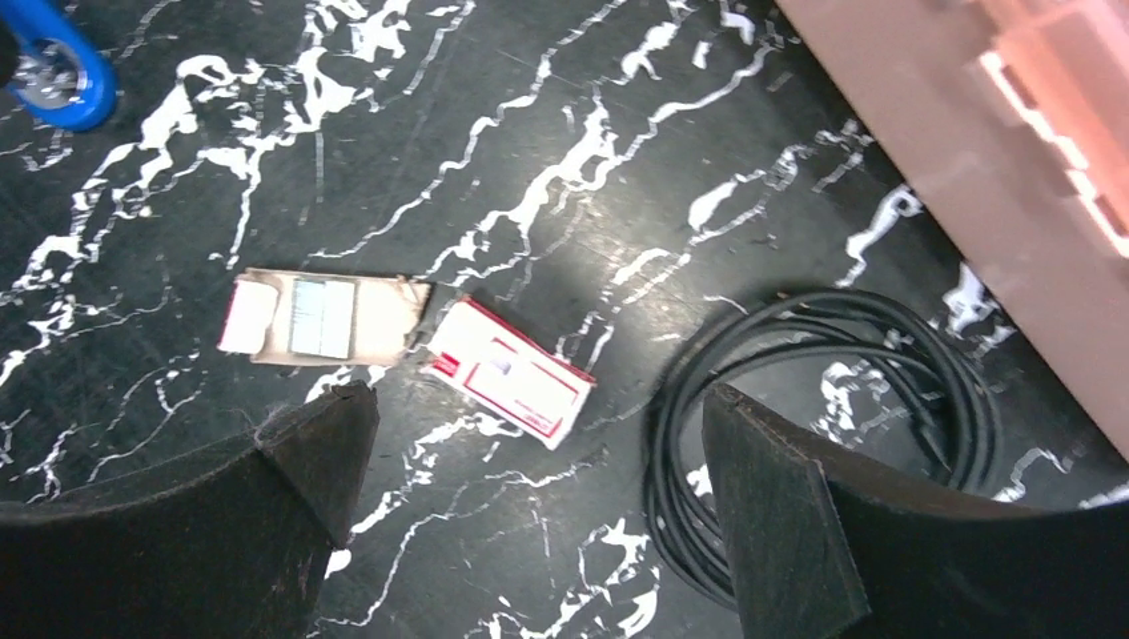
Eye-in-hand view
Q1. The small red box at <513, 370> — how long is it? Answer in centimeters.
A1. 6.7

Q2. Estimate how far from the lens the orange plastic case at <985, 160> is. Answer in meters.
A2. 0.191

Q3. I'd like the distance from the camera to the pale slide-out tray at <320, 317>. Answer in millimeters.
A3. 253

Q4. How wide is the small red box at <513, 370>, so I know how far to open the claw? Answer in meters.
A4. 0.034

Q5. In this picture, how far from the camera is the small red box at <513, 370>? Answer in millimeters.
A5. 237

